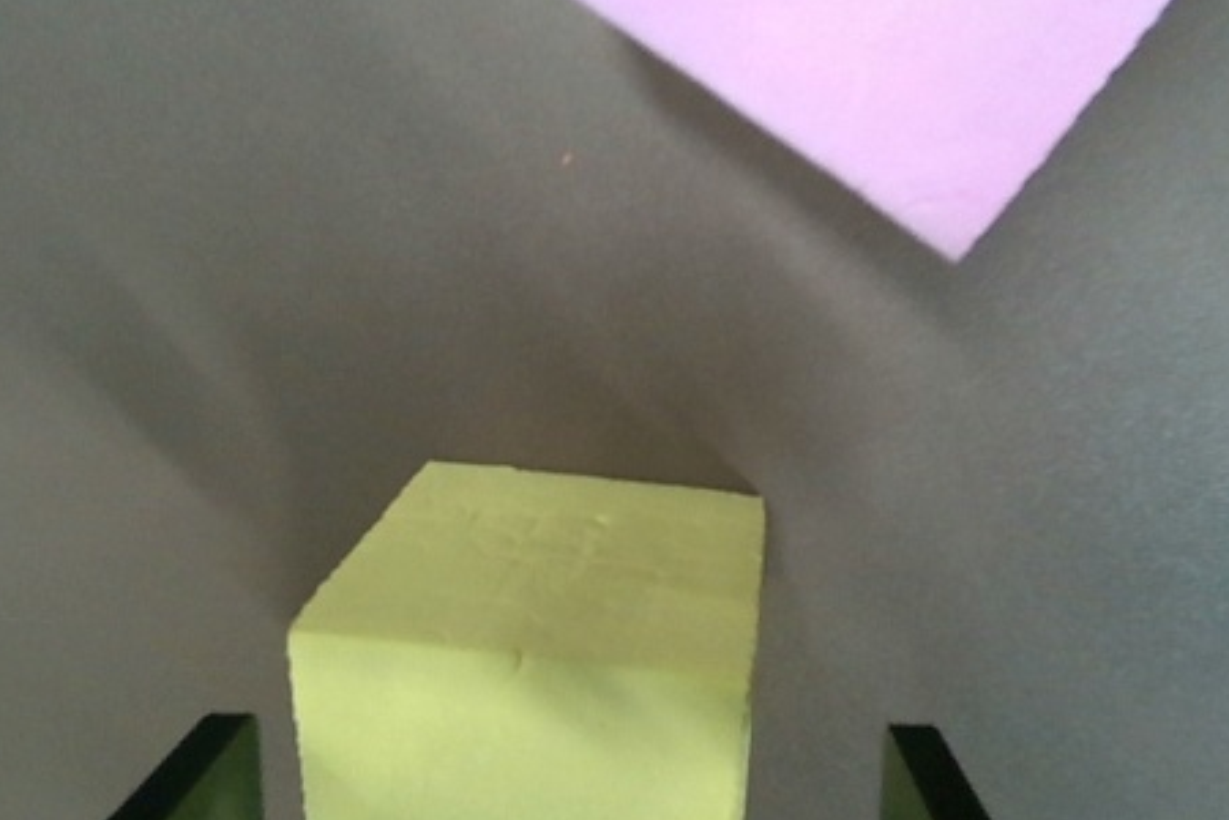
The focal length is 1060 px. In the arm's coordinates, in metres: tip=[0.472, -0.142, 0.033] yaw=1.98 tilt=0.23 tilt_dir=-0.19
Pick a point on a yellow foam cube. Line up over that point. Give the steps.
Yellow foam cube: pixel (528, 744)
Where the gripper would land: (572, 778)
Error right in the image ≈ -0.002 m
Error up in the image ≈ 0.018 m
Image right, in the arm's axes = (cos(yaw), sin(yaw)) = (cos(1.98), sin(1.98)) = (-0.398, 0.917)
Image up, in the arm's axes = (-sin(yaw), cos(yaw)) = (-0.917, -0.398)
Move = error right * image right + error up * image up = -0.002 * (-0.398, 0.917) + 0.018 * (-0.917, -0.398) = (-0.016, -0.009) m
Goal = tip + move = (0.472, -0.142) + (-0.016, -0.009) = (0.456, -0.151) m
Length of the move = sqrt((-0.016)^2 + (-0.009)^2) = 0.018 m
Already lined up (within 0.02 m)? 0.018 < 0.02, so yes
